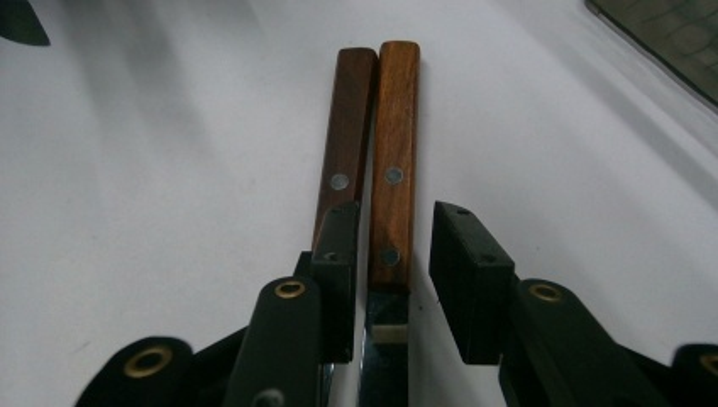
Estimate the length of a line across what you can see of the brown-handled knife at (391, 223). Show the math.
Actual size: about 1.1 cm
Endpoints: (372, 223), (412, 224)
Size in pixels = sqrt((412 - 372)^2 + (224 - 223)^2) = 40 px
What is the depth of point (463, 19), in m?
0.162
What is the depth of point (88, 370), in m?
0.114
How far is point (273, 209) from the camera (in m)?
0.131
